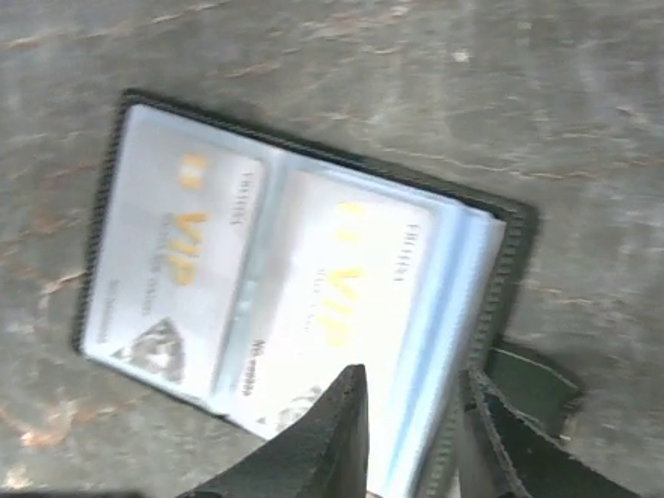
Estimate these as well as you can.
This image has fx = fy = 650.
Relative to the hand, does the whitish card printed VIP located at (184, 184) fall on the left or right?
left
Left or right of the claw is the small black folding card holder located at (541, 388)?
right
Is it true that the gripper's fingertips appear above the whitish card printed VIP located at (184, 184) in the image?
no
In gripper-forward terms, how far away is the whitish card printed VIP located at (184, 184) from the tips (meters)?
about 0.092 meters
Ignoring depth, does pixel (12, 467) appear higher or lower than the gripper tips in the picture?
lower
